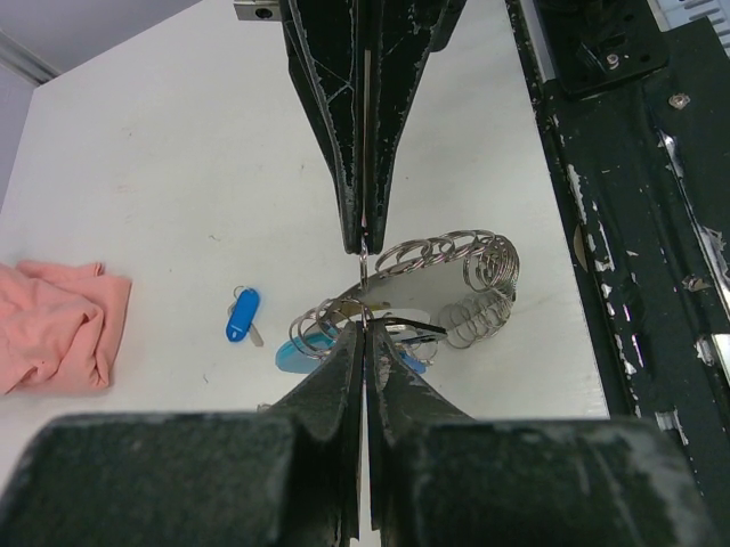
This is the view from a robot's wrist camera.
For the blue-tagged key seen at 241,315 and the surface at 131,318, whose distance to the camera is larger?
the surface at 131,318

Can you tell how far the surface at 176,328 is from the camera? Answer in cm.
41.5 centimetres

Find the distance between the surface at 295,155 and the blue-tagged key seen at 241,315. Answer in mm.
159 millimetres

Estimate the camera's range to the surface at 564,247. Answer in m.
0.300 metres

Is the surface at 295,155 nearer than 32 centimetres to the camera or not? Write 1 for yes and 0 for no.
0

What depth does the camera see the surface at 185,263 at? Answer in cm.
43.7 centimetres

